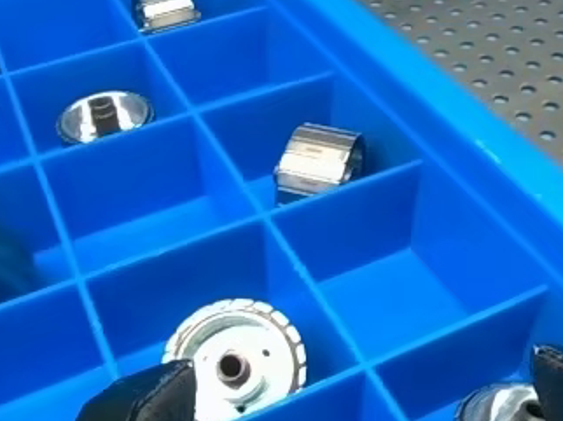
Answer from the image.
Which one's nearer, the point at (553, 32) or the point at (472, 177)? The point at (472, 177).
Which one's nearer, the point at (203, 383) or the point at (401, 250)? The point at (203, 383).
Which one's nearer, the point at (72, 364) or the point at (350, 371)? The point at (350, 371).
Let me know the depth of the point at (254, 219). 189 mm.
The point at (72, 364) from the point at (254, 219), distance? 65 mm.
Please estimate how far the point at (553, 32) lies from the point at (401, 250). 204 mm.
